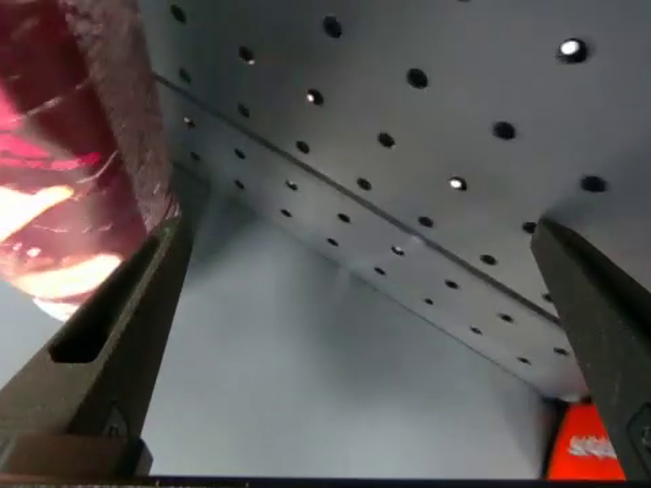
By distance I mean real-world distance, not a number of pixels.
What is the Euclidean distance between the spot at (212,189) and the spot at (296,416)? Around 0.122 metres.
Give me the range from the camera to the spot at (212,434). Around 0.190 metres.
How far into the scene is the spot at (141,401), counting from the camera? Roughly 0.089 metres.
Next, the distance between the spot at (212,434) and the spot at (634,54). Approximately 0.194 metres.
